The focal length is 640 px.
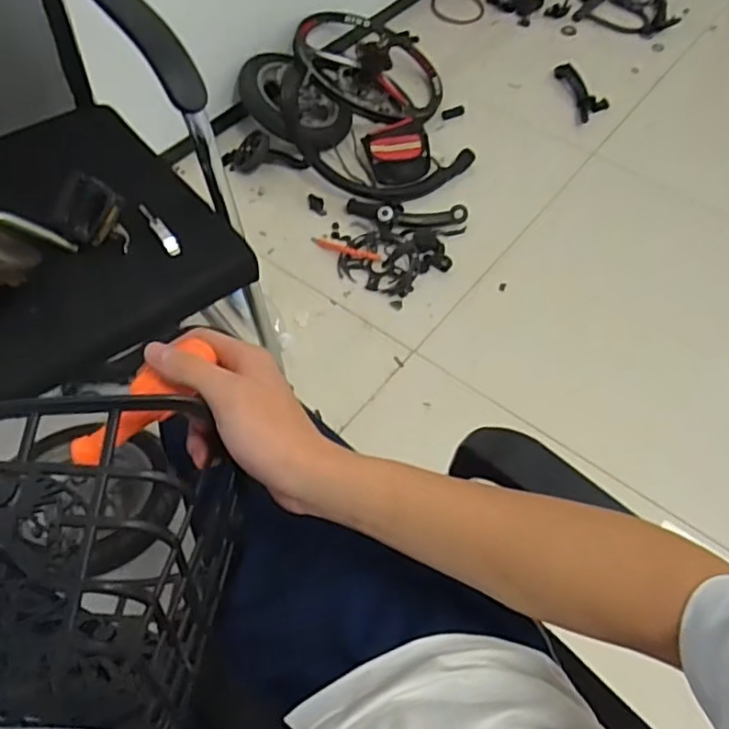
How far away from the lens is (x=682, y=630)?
323 millimetres

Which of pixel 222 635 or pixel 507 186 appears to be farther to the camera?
pixel 507 186

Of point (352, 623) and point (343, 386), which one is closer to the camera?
point (352, 623)

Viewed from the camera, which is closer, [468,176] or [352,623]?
[352,623]

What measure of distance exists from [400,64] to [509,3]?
1.763 ft

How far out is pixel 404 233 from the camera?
143.2 cm

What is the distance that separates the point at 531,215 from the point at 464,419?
572 mm

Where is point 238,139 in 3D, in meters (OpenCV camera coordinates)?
(-0.321, -0.572, 1.628)

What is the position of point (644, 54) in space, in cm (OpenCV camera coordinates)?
(79.6, -87.9, 181.9)

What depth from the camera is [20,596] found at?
0.295 m

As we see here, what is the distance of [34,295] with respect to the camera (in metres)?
0.754

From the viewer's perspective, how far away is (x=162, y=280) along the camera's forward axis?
77.3 centimetres

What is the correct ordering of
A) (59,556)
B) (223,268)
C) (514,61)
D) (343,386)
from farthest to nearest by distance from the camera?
(514,61), (343,386), (223,268), (59,556)

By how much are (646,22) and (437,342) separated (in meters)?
1.324

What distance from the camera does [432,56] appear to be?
73.46 inches

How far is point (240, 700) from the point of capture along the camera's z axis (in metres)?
0.427

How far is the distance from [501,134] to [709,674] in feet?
4.942

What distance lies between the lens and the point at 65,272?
76.6 centimetres

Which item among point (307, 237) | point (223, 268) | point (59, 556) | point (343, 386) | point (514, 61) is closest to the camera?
point (59, 556)

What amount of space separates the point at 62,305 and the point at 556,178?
1.167 meters

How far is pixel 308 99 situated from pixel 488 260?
608 mm

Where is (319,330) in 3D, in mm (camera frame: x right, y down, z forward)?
(-91, -69, 1289)

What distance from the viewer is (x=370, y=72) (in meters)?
1.675
